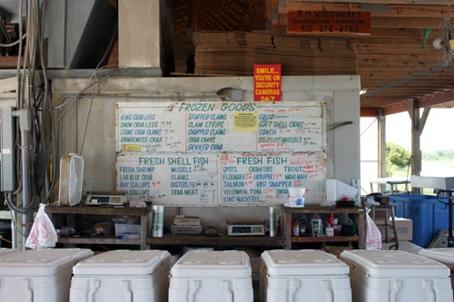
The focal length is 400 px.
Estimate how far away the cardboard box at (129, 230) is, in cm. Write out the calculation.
Opposite edges: (114, 230), (140, 230)
Physical size: about 27.0 cm
Apparent size = 140 - 114 = 26 px
Distance from the camera = focal length * physical size / apparent size = 400 * 27.0 / 26 = 415.4 cm
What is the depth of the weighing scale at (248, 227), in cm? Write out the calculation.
Opposite edges: (227, 227), (264, 227)
Physical size: about 38.8 cm
Apparent size = 264 - 227 = 37 px
Distance from the camera = focal length * physical size / apparent size = 400 * 38.8 / 37 = 419.5 cm
